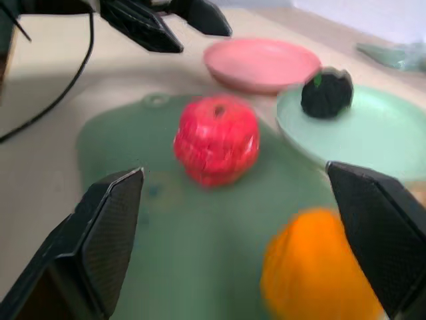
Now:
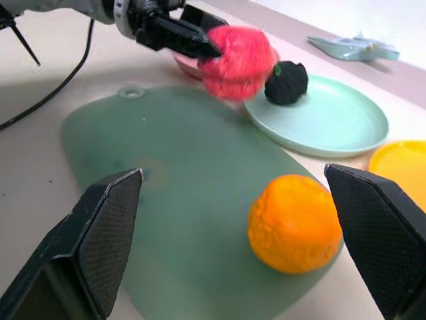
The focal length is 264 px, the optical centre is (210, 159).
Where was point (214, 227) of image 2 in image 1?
[225, 261]
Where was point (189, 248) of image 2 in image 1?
[192, 285]
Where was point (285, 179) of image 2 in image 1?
[313, 216]
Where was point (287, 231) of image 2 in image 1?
[311, 287]
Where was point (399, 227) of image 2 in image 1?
on the gripper
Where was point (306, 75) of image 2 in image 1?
[351, 84]
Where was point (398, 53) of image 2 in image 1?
out of view
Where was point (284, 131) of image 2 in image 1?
[320, 149]
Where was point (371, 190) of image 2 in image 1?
on the gripper
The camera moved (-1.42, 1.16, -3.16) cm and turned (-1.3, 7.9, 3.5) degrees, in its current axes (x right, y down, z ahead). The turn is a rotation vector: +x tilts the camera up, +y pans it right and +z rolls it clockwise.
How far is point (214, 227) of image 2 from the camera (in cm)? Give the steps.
Same point in image 1: (225, 261)
Lens distortion: small
Corrected for the turn = (225, 261) rotated by (1.3, -7.9, -3.5) degrees = (195, 254)
Disparity in y = 254 − 227 = 27 px
Pixels from centre = 254 − 159 = 95 px
Depth = (focal length × move down − pixels from centre × move ahead) ÷ disparity = (264 × 1.16 − 95 × (-3.16)) ÷ 27 = (306.24 − (-300.2)) ÷ 27 = 606.44 ÷ 27 = 22.5 cm
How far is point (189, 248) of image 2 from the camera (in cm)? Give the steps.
Same point in image 1: (192, 285)
Lens distortion: small
Corrected for the turn = (192, 285) rotated by (1.3, -7.9, -3.5) degrees = (163, 282)
Disparity in y = 282 − 248 = 34 px
Pixels from centre = 282 − 159 = 123 px
Depth = (focal length × move down − pixels from centre × move ahead) ÷ disparity = (264 × 1.16 − 123 × (-3.16)) ÷ 34 = (306.24 − (-388.68)) ÷ 34 = 694.92 ÷ 34 = 20.4 cm
